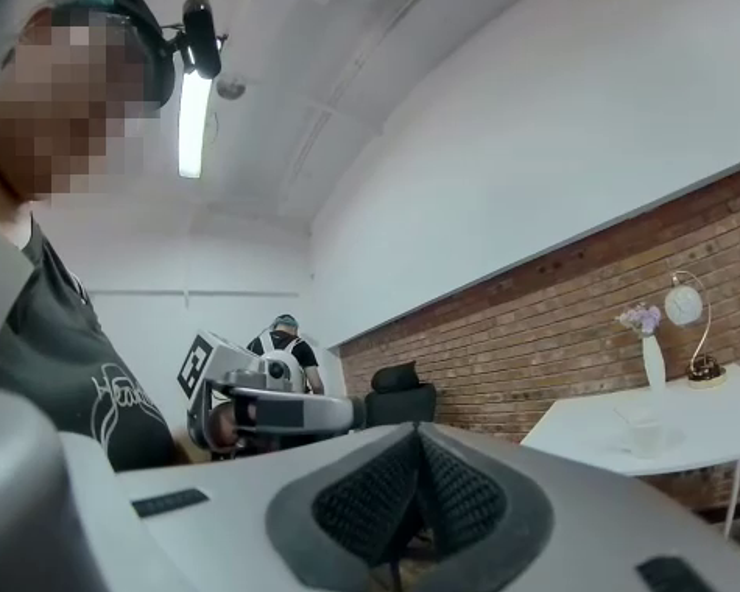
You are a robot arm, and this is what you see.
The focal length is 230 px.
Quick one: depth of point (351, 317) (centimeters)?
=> Roughly 226.4 cm.
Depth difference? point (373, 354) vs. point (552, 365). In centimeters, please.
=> Roughly 132.9 cm.
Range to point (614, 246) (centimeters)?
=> Roughly 66.3 cm.
